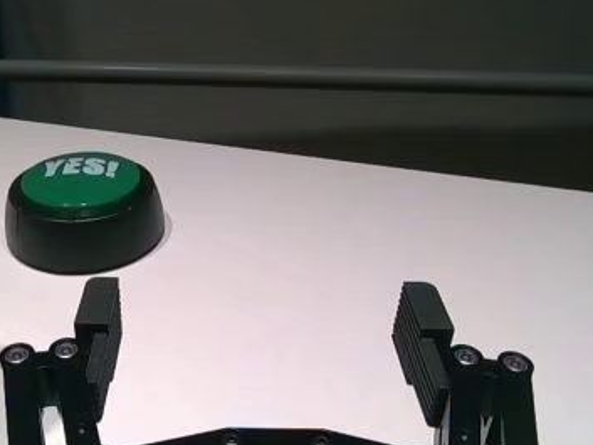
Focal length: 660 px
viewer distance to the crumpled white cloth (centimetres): not in frame
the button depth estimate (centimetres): 32.4
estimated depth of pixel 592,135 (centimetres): 91.7
